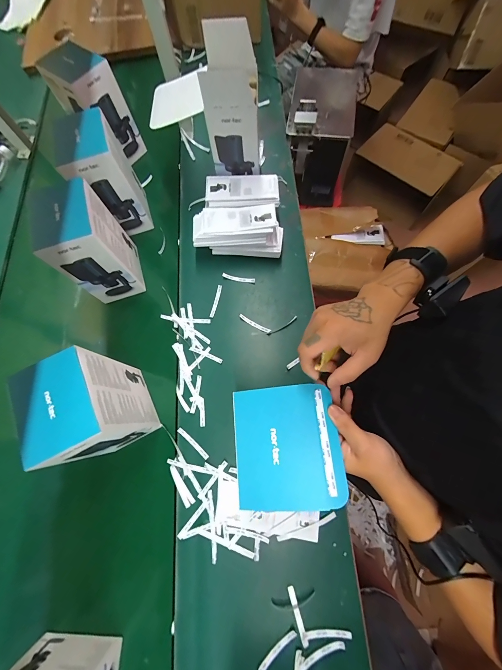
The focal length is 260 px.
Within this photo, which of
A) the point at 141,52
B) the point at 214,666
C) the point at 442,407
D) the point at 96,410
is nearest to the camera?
the point at 442,407

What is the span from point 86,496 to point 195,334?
0.523 meters

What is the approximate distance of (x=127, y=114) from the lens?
2.438ft

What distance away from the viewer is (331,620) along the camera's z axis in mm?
474

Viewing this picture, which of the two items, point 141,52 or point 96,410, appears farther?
point 141,52

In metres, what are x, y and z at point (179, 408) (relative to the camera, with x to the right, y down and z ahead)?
(-0.164, 0.168, 0.597)

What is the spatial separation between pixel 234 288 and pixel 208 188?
27.0 cm

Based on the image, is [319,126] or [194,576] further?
[319,126]

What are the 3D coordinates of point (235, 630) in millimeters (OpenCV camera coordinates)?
(-29, 548, 483)

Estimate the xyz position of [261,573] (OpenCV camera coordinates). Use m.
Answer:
(0.020, 0.458, 0.498)

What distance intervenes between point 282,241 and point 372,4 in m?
1.017

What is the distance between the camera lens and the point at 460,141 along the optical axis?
4.458 feet

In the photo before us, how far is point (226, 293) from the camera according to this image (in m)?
0.681

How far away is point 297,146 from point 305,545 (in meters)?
1.175

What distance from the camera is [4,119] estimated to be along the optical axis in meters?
0.783

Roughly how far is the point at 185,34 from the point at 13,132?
681 mm

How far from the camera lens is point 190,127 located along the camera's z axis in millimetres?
837

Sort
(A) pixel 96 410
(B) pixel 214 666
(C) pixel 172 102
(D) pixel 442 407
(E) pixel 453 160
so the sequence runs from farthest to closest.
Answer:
1. (E) pixel 453 160
2. (C) pixel 172 102
3. (B) pixel 214 666
4. (A) pixel 96 410
5. (D) pixel 442 407

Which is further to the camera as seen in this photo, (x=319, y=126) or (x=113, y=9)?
(x=113, y=9)

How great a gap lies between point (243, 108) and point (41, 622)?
1.197 m

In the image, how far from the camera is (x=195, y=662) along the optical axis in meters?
0.472

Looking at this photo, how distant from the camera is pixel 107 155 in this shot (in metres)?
0.541

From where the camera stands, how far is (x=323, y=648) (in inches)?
18.32
